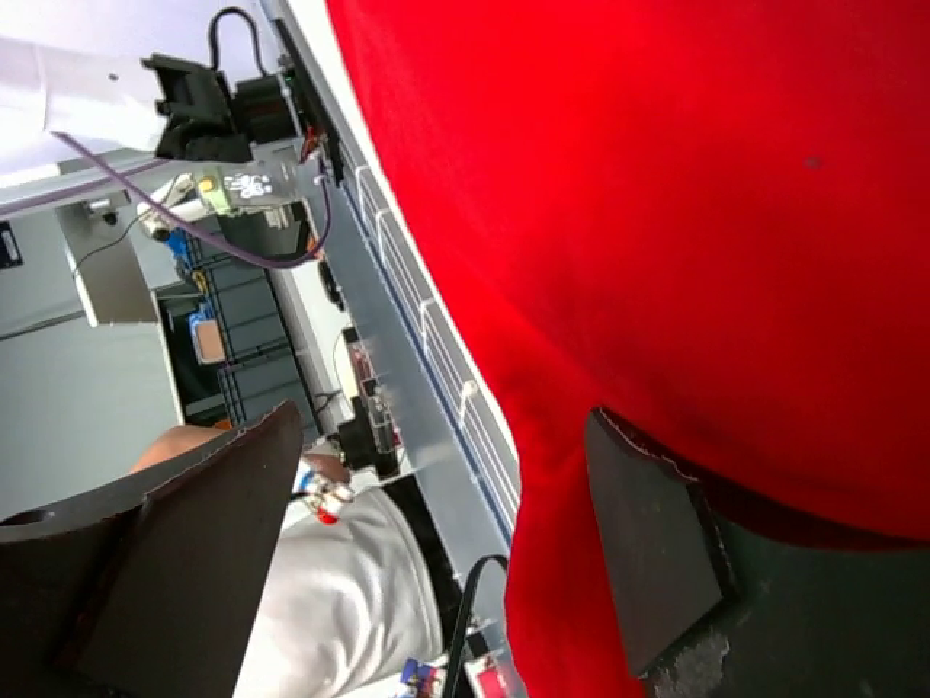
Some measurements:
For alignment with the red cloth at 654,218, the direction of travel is right.
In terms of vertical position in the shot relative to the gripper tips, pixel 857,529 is further down.
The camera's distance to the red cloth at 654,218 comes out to 117 millimeters.
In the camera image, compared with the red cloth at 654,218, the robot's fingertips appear lower.
